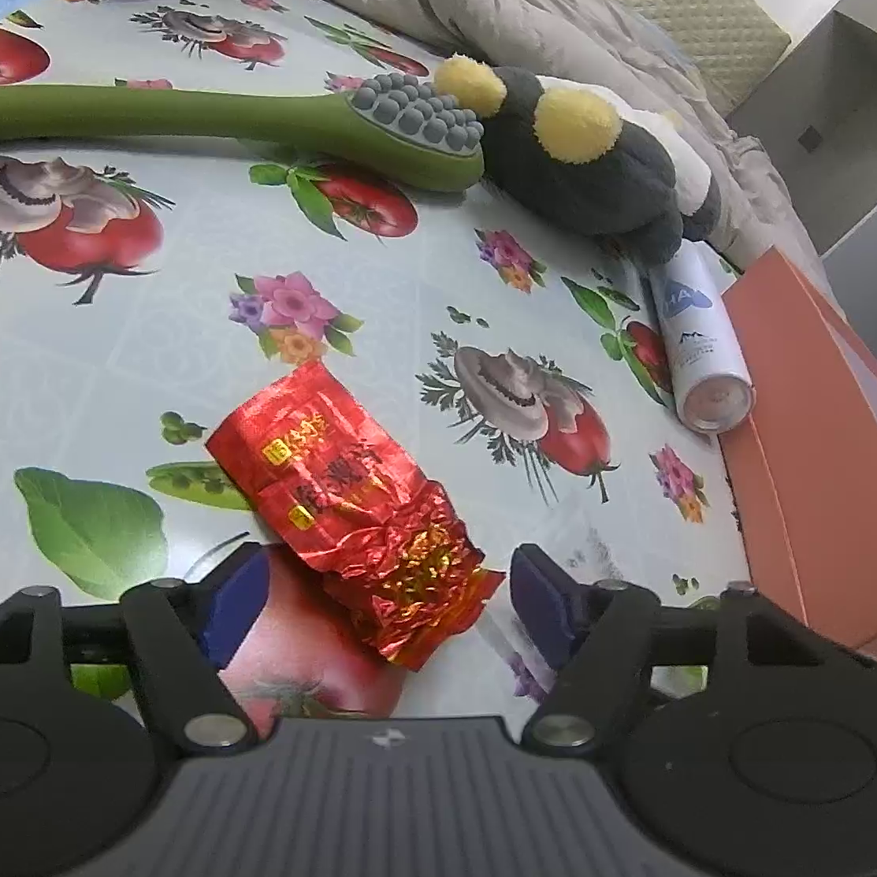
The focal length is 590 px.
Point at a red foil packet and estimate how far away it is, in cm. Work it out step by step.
Location: (333, 483)
Opposite edges: (261, 390), (459, 632)
Apparent size = sqrt((459 - 261)^2 + (632 - 390)^2) = 313 px
Real size ≈ 10.3 cm
Distance = focal length * real size / apparent size = 590 * 10.3 / 313 = 19.4 cm
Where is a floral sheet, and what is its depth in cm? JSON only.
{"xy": [5, 344], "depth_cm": 17.0}
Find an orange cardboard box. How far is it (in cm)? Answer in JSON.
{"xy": [854, 536], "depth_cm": 26.0}
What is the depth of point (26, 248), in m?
0.193
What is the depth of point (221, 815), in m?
0.046
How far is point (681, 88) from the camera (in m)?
0.859
